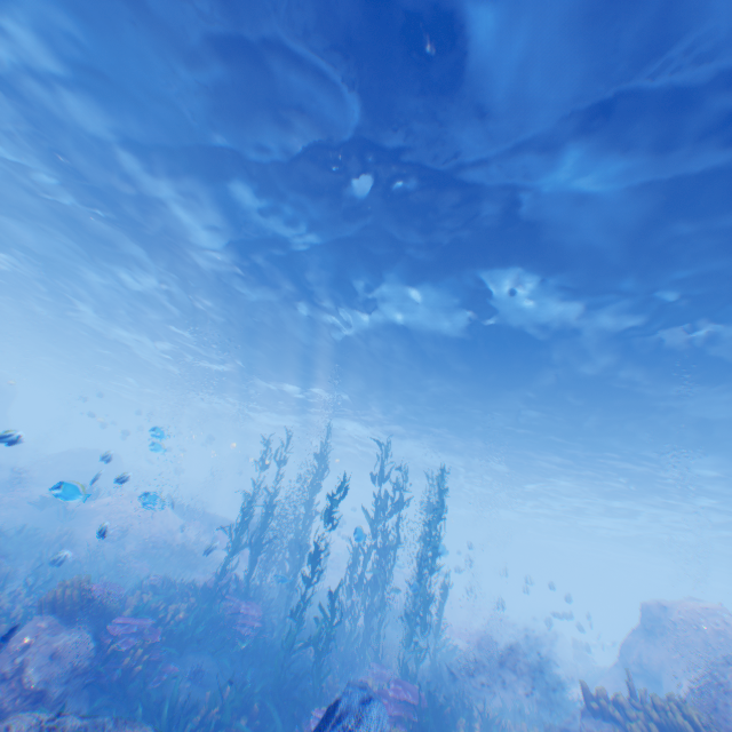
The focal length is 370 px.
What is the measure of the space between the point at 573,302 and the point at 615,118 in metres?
5.75

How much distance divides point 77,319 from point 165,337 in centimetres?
694

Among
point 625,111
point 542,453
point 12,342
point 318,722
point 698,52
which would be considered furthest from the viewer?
point 12,342

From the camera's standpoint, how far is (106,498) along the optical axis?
20422 mm

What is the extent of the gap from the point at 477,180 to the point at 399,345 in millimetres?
9017

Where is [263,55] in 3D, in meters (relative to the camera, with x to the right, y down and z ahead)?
(-2.17, -6.58, 7.75)

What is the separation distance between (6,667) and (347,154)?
12.8 meters

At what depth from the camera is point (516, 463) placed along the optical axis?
28984 millimetres

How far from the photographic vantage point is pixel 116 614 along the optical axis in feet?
30.5

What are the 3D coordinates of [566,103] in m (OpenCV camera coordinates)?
(3.92, -5.13, 7.15)

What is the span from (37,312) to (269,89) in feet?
91.0

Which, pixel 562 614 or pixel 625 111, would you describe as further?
pixel 562 614

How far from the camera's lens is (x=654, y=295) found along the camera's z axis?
10758 millimetres

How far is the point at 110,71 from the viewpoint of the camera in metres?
8.91

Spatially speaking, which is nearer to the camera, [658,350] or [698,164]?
[698,164]

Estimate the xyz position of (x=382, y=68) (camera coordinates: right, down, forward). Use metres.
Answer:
(0.34, -6.03, 7.41)

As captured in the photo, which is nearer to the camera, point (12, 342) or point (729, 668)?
point (729, 668)

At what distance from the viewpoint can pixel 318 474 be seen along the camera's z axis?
56.1 ft

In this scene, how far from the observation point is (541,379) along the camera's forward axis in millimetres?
16578

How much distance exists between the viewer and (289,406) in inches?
1217

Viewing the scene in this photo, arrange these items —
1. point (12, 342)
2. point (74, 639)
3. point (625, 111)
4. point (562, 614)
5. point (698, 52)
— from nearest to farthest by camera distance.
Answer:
point (698, 52)
point (625, 111)
point (74, 639)
point (562, 614)
point (12, 342)

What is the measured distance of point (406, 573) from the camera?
30719 mm

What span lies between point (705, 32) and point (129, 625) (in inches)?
637
